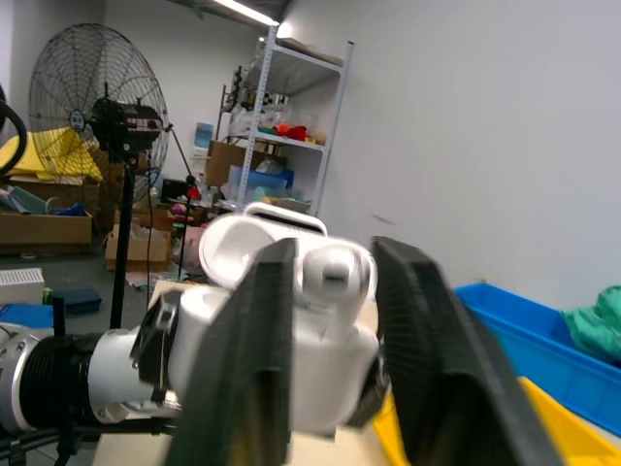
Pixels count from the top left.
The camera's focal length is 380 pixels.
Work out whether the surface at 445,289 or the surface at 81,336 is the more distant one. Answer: The surface at 81,336.
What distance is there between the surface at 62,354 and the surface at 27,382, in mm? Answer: 23 mm.
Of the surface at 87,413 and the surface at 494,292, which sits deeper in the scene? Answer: The surface at 494,292.
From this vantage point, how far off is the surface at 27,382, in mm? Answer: 230 mm.
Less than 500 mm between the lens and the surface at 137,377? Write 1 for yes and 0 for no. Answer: 1
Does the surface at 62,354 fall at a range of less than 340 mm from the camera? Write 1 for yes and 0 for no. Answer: 1
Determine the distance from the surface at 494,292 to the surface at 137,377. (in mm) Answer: 842 mm.
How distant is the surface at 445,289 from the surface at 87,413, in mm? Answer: 253 mm.
